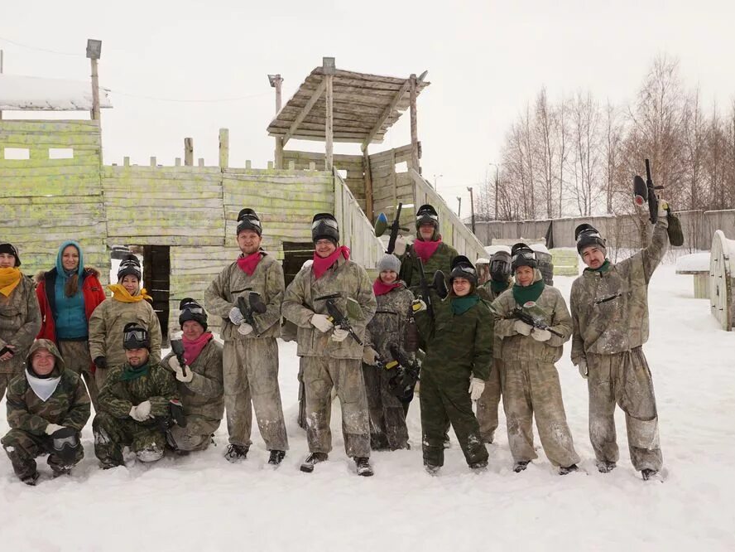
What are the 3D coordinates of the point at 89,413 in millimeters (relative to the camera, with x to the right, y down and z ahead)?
(-2258, 1114, 4535)

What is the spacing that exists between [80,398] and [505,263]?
3832mm

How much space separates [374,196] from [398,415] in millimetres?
7421

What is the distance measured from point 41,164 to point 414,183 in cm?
672

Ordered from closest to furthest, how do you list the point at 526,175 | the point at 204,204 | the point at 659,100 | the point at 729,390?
the point at 729,390, the point at 204,204, the point at 659,100, the point at 526,175

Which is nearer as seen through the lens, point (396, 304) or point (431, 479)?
point (431, 479)

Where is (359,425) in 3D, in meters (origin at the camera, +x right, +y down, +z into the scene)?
(-0.06, 1.19, 4.49)

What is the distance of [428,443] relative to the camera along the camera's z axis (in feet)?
14.4

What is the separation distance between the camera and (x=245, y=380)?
4.76 meters

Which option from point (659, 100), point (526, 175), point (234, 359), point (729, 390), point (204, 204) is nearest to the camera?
point (234, 359)

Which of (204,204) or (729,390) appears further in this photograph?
(204,204)

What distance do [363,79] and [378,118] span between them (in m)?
1.46

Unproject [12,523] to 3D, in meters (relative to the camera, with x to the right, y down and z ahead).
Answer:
(-2.22, 1.54, 3.47)

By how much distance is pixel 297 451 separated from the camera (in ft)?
16.1

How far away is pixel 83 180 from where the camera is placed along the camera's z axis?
988cm

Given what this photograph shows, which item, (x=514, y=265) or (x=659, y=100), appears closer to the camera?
(x=514, y=265)

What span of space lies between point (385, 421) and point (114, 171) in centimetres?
754

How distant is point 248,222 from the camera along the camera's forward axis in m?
4.71

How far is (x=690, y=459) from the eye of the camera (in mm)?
4574

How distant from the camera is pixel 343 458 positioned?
468 centimetres

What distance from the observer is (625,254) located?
23.1 m

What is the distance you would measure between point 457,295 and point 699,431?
2.96m

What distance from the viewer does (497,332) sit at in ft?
14.8
